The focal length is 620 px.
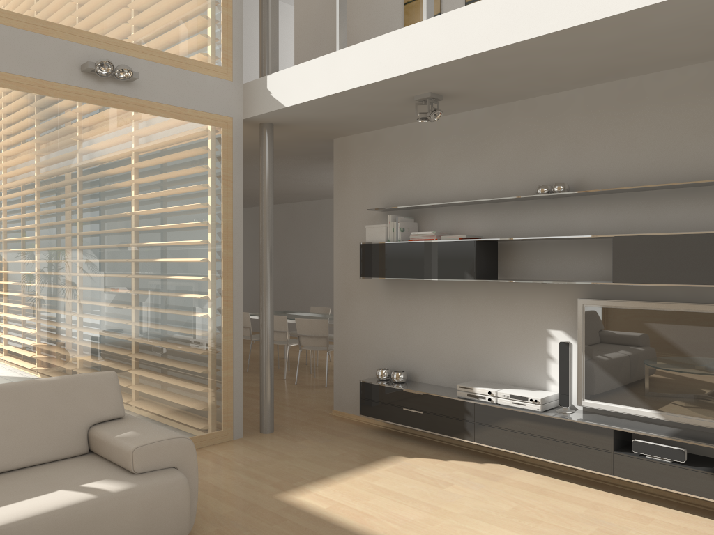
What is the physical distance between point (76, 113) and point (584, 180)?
3536 millimetres

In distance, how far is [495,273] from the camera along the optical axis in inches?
186

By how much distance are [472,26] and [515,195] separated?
1.45 meters

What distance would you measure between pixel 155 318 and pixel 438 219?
2.39 meters

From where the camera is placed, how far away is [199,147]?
494 centimetres

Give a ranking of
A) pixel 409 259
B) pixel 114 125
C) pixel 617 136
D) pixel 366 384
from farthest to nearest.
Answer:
pixel 366 384
pixel 409 259
pixel 114 125
pixel 617 136

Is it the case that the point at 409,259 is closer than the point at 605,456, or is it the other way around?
the point at 605,456

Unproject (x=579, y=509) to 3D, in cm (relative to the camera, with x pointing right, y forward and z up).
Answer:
(134, 372, -146)

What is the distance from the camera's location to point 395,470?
442 centimetres

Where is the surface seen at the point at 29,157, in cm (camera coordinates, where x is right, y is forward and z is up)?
(-214, 405, 72)

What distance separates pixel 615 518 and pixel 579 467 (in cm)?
45

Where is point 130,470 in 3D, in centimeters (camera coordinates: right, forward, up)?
(-113, 308, -101)

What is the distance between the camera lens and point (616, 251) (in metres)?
3.82

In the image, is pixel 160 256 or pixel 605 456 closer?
pixel 605 456

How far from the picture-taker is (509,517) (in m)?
3.60

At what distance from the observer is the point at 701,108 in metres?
3.75

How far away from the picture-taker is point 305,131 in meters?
5.70

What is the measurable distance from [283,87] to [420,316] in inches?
86.4

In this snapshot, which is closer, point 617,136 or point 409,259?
point 617,136

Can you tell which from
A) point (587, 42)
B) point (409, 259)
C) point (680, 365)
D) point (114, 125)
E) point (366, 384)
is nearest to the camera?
point (587, 42)

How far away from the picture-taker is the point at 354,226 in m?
5.85

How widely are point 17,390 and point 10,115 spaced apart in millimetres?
1820

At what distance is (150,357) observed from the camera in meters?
4.65
